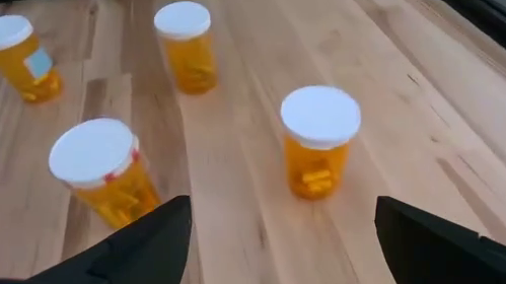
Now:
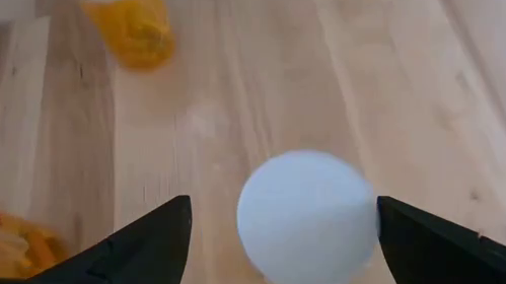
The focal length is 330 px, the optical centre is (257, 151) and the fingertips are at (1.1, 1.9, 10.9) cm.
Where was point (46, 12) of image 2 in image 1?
[128, 71]
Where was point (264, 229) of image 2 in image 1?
[304, 125]
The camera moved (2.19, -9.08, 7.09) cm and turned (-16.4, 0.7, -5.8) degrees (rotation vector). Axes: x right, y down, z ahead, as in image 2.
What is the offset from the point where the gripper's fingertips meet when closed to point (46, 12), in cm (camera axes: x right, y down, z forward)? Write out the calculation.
Match in image 1: (128, 71)
Lens distortion: small
With the camera's turn undone = (128, 71) rotated by (16.4, -0.7, 5.8) degrees = (121, -56)
Parallax in x = 121 − 46 = 75 px
Pixels from centre = 121 − 257 = -136 px
Depth = (focal length × move right − pixels from centre × move ahead) / parallax = (330 × 2.19 − (-136) × 7.09) / 75 = (722.7 − (-964.24)) / 75 = 1686.94 / 75 = 22.5 cm
Right of the camera ≈ -14.6 cm
Down from the camera ≈ -9.6 cm
From the fingertips = (right, down, depth) − fingertips = (-14.6, -9.6, 22.5) − (1.1, 1.9, 10.9) = (-15.7, -11.5, 11.6) cm
Is that point where the fingertips would close? no
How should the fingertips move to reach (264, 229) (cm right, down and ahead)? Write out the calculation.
Match in image 1: (304, 125)
Lens distortion: small
With the camera's turn undone = (304, 125) rotated by (16.4, -0.7, 5.8) degrees = (310, 30)
Parallax in y = 30 − 229 = -199 px
Pixels from centre = 30 − 151 = -121 px
Depth = (focal length × move down − pixels from centre × move ahead) / parallax = (330 × (-9.08) − (-121) × 7.09) / (-199) = (-2996.4 − (-857.89)) / (-199) = -2138.51 / (-199) = 10.7 cm
Right of the camera = (x − centre x) × depth / focal length = (264 − 257) × 10.7 / 330 = 0.2 cm
Down from the camera = (y − centre y) × depth / focal length = (229 − 151) × 10.7 / 330 = 2.5 cm
From the fingertips = (right, down, depth) − fingertips = (0.2, 2.5, 10.7) − (1.1, 1.9, 10.9) = (-0.9, 0.6, -0.2) cm
Is that point where the fingertips would close? yes
